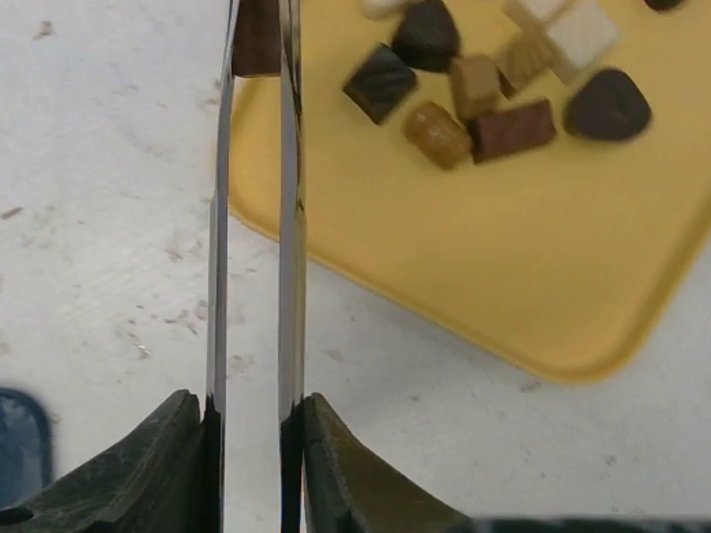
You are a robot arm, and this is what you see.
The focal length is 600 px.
Would rotating the camera to the left push the cream cube at x=582, y=33 further from the centre of view?
yes
Which half of a non-mirrored copy of this photo contains the cream cube at x=582, y=33, right or left?
right
Would you need to subtract from the yellow tray at x=533, y=245's x-coordinate to reach the centre's x?
yes
